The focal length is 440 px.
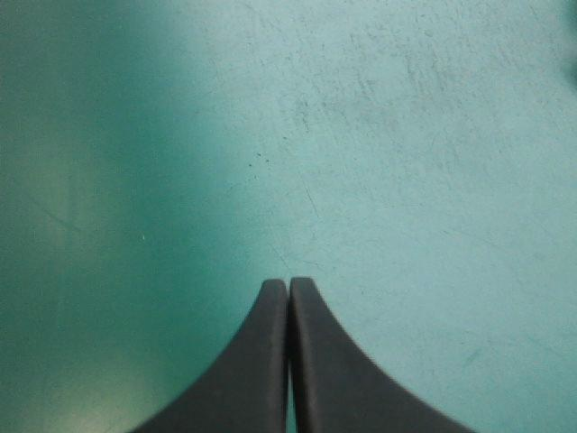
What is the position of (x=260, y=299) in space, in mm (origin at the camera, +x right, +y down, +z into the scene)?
(-6, 24, 101)

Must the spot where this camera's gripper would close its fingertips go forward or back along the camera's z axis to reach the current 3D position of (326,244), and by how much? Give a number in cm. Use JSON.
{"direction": "forward", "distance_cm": 26.0}

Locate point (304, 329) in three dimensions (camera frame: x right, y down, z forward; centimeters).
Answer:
(0.4, 2.7, 9.0)

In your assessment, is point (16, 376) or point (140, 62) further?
point (140, 62)

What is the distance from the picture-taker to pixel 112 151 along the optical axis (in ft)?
1.390

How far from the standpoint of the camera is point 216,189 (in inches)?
15.93

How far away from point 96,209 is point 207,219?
0.330 feet

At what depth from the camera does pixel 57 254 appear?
386 mm

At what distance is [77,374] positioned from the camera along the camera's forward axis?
0.347m

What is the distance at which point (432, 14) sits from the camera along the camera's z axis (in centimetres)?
47.6

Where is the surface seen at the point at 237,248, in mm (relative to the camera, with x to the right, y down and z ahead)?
(-41, 47, 382)

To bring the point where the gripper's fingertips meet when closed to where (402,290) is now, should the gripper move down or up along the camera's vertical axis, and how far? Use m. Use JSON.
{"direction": "down", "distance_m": 0.047}

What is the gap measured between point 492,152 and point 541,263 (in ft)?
0.348

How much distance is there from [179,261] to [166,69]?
0.668 feet

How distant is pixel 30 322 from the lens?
36.4cm

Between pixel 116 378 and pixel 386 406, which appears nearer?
pixel 386 406

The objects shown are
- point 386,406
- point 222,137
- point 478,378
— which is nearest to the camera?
point 386,406

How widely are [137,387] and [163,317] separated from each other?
5.4 centimetres

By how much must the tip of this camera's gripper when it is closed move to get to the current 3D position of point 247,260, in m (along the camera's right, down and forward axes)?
(-0.033, 0.025, 0.258)

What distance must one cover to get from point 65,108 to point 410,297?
36.9 centimetres

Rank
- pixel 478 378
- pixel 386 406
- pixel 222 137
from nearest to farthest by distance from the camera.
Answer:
1. pixel 386 406
2. pixel 478 378
3. pixel 222 137

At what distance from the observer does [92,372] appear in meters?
0.348

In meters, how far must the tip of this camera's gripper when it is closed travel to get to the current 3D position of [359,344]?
0.250

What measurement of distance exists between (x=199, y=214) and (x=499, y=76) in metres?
0.320

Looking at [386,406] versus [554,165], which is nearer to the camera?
[386,406]

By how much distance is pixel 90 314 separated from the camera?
0.365 meters

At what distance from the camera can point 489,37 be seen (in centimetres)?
46.1
